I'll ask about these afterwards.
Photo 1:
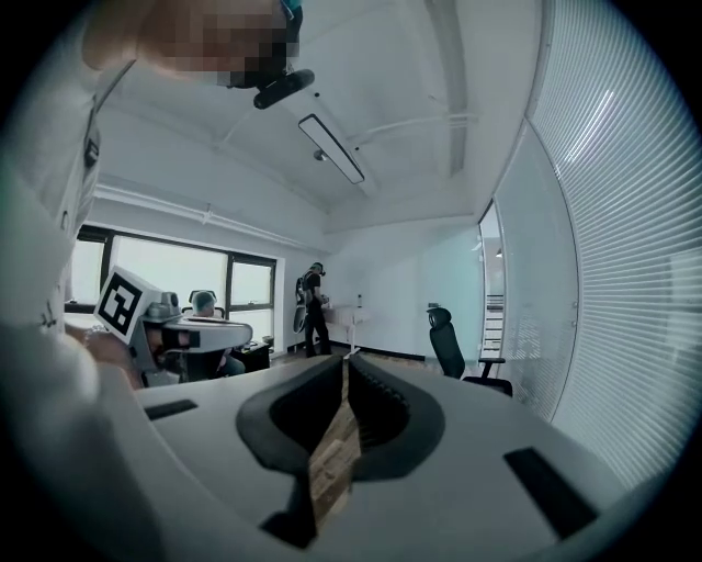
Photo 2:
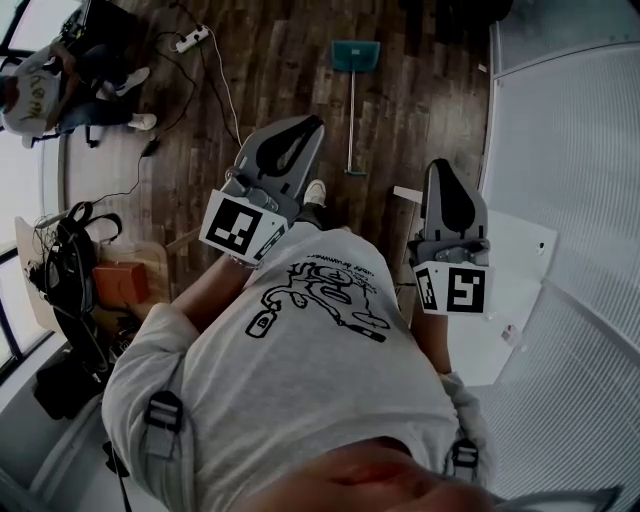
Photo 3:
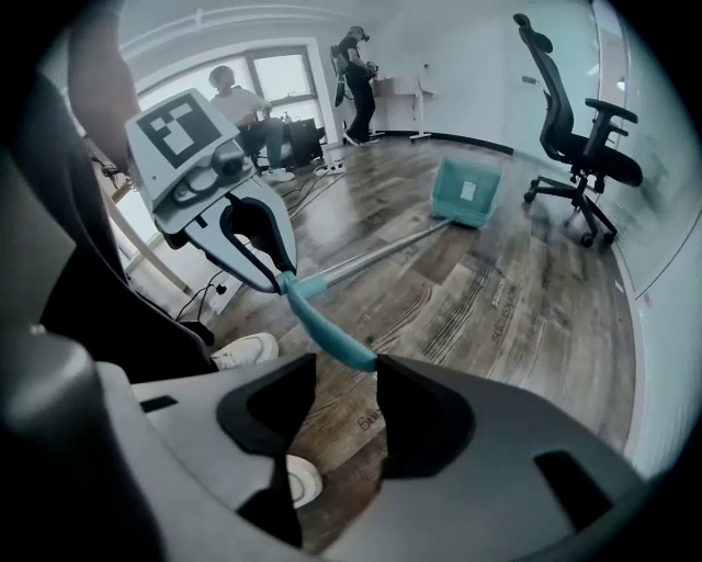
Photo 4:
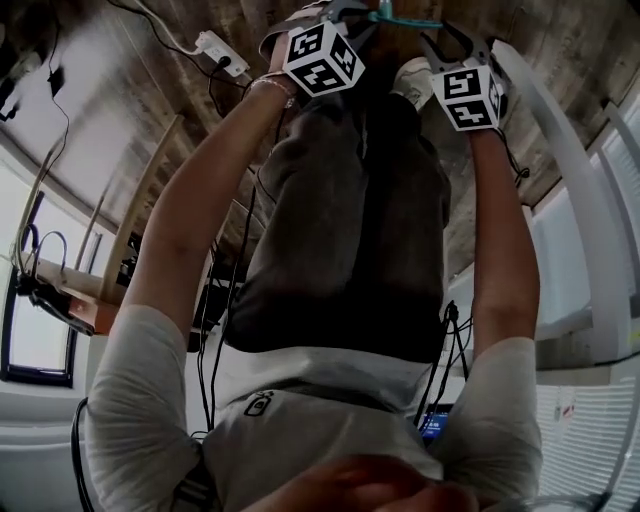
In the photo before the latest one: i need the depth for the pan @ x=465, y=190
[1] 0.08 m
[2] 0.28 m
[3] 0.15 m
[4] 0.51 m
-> 4
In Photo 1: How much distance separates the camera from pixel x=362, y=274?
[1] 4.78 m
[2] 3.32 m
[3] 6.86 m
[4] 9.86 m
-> 2
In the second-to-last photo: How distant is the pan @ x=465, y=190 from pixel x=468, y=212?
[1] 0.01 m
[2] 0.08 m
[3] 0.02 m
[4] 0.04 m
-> 2
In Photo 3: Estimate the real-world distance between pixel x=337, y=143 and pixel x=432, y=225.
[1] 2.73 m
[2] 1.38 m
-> 1
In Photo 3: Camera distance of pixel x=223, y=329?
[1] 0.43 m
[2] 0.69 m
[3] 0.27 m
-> 1
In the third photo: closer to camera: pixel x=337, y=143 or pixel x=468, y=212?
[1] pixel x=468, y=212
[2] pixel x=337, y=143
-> 1
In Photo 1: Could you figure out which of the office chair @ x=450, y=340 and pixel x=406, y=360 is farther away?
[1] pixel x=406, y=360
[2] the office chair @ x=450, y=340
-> 1
